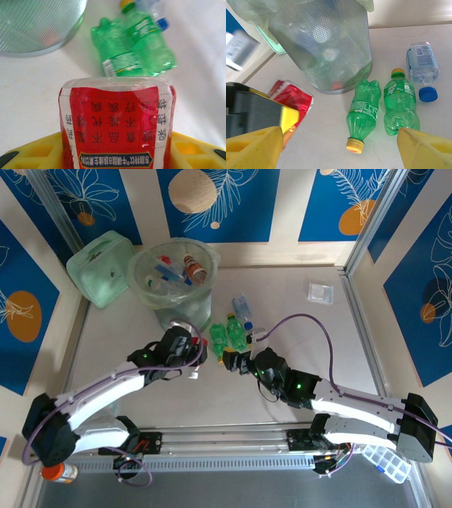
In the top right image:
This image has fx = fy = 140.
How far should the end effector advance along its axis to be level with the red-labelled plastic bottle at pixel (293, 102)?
0.089 m
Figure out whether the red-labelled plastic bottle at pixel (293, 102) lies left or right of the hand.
left
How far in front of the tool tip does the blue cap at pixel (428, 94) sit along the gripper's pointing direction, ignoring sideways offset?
0.170 m
